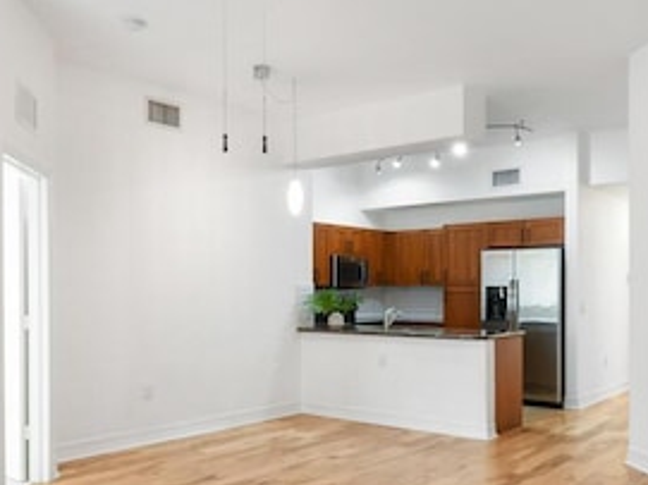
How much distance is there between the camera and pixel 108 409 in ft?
17.0

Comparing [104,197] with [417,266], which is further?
[417,266]

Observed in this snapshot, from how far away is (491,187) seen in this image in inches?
320

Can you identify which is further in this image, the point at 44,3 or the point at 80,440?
the point at 80,440

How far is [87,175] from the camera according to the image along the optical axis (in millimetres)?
5197

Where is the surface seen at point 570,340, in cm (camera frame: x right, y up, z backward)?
(258, -107, -743)

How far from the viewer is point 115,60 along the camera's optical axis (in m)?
5.13

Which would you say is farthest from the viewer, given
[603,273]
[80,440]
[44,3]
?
[603,273]

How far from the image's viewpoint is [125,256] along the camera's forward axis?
5423 millimetres

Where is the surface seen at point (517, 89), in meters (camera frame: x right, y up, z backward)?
(1.57, 1.22, -5.98)

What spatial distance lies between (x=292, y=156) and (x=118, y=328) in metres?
2.53

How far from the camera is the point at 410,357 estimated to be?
6.36 meters

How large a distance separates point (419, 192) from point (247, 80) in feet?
12.0

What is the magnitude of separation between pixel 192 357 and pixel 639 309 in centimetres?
351

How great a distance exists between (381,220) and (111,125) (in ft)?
16.1

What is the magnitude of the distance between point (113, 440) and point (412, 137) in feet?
11.6

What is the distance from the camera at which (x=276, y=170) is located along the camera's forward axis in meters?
6.93

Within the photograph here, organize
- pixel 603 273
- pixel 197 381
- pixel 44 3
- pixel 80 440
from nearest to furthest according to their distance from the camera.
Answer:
1. pixel 44 3
2. pixel 80 440
3. pixel 197 381
4. pixel 603 273

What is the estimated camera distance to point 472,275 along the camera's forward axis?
846cm

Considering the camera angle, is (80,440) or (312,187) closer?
(80,440)

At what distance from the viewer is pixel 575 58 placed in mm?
5256

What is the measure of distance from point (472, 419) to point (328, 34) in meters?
3.36

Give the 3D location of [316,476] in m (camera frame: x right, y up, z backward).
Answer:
(-0.06, -1.59, -4.54)
